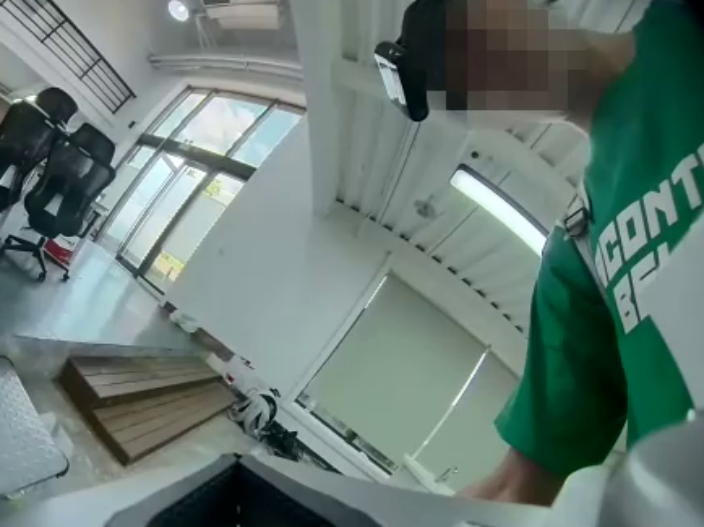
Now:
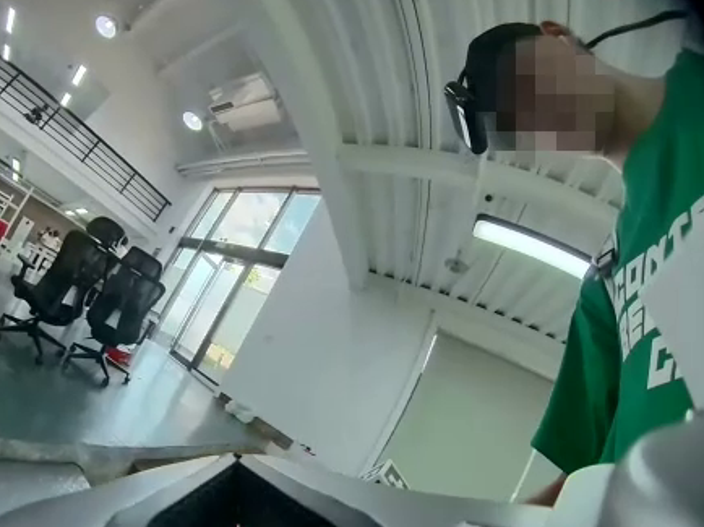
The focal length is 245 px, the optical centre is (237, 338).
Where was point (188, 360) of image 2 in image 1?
[135, 267]
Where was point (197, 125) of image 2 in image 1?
[182, 16]
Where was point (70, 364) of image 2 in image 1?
[5, 257]
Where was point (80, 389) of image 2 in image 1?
[14, 284]
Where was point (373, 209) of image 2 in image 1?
[356, 136]
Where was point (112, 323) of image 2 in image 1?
[52, 210]
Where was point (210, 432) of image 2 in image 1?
[153, 337]
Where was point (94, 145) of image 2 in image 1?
[59, 24]
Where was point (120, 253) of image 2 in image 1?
[69, 130]
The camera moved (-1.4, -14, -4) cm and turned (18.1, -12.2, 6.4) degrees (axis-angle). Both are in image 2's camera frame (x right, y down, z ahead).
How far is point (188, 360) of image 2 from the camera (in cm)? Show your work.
Same point in image 1: (135, 267)
Lens distortion: small
With the camera's turn undone = (135, 267) rotated by (-18.1, 12.2, -6.4) degrees = (192, 356)
Shift in x = 192 - 188 = 4 px, too small to triangulate
Depth by eye ≈ 482.8 cm
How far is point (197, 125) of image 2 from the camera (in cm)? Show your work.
Same point in image 1: (182, 16)
Lens distortion: too large to triangulate
Depth by eye ≈ 465.5 cm
